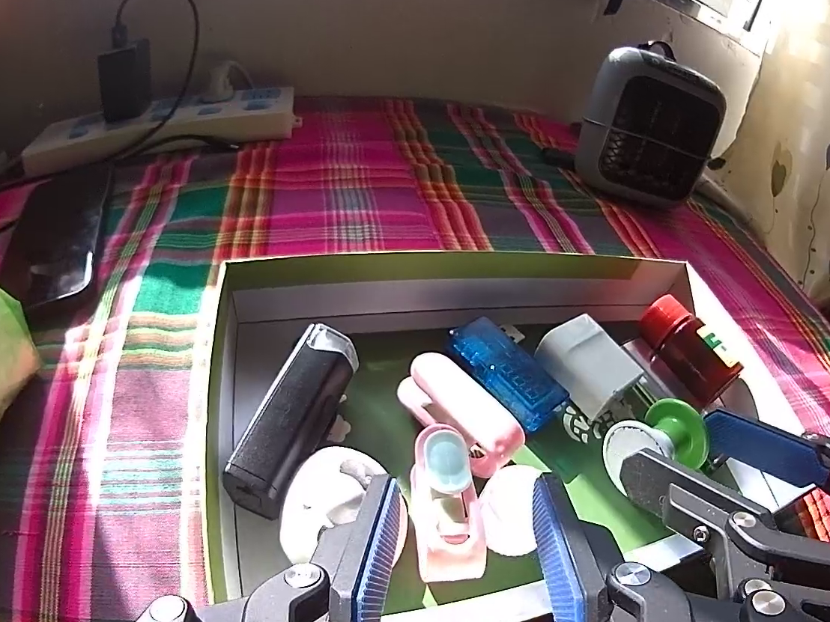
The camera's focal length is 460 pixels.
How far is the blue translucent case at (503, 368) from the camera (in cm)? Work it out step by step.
Physical size: about 5.3 cm
Edges: (464, 326), (551, 418)
Size in pixels = sqrt((551 - 464)^2 + (418 - 326)^2) = 127 px
Distance = focal length * physical size / size in pixels = 460 * 5.3 / 127 = 19.2 cm
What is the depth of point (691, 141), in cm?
31.9
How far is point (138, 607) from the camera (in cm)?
10.6
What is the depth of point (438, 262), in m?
0.196
